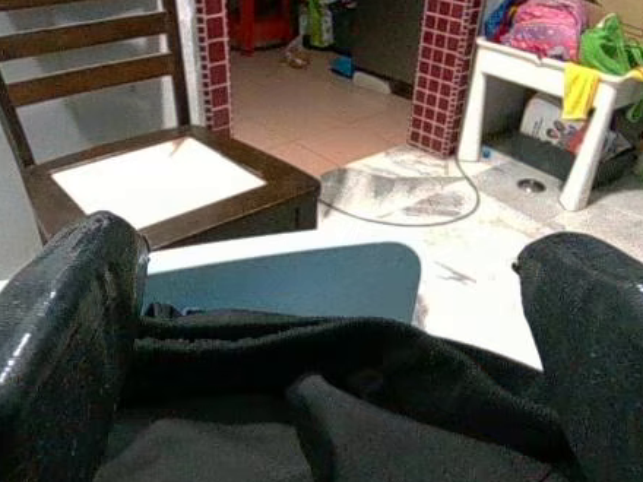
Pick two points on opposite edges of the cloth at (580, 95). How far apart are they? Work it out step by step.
Real size ~ 13.2 cm
Opposite edges: (579, 118), (582, 65)
Size in the image = sqrt((582 - 579)**2 + (118 - 65)**2) = 53 px
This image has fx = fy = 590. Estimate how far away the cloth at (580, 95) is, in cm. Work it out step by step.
Distance = focal length * real size / size in the image = 590 * 13.2 / 53 = 146.9 cm
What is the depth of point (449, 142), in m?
1.881
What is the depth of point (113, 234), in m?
0.085
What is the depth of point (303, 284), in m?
0.458
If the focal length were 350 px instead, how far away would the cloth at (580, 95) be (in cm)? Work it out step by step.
Distance = focal length * real size / size in the image = 350 * 13.2 / 53 = 87.2 cm
